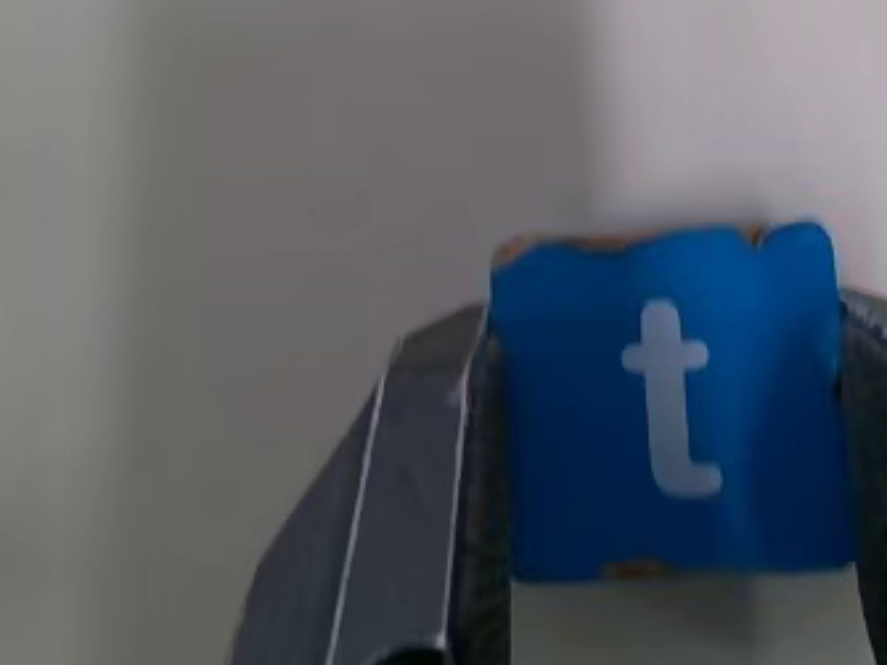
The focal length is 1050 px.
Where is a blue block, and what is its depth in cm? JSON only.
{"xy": [673, 358], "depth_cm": 9.6}
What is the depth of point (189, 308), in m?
0.106
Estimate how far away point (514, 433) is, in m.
0.096
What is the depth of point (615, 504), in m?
0.094
